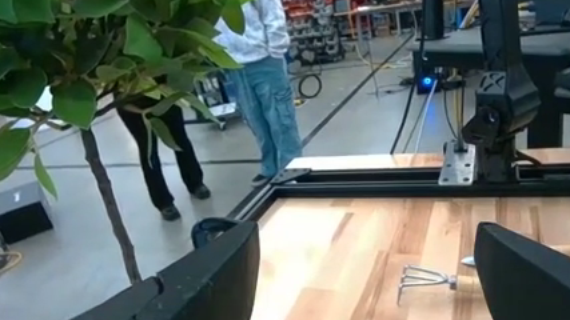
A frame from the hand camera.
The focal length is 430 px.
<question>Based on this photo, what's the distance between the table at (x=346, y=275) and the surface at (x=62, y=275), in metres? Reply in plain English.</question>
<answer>Roughly 2.49 m.</answer>
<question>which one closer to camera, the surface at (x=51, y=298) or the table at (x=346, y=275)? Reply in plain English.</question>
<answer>Pretty sure it's the table at (x=346, y=275).</answer>
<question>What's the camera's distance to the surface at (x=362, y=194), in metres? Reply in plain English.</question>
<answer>Close to 0.70 m.</answer>
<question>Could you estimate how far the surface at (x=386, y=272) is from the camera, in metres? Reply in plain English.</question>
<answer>The surface at (x=386, y=272) sits about 0.51 m away.</answer>
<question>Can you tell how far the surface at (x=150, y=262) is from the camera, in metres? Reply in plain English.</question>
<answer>Maybe 2.47 m.</answer>
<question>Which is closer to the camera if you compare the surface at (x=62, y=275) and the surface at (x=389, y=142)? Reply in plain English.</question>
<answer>The surface at (x=62, y=275) is nearer.</answer>
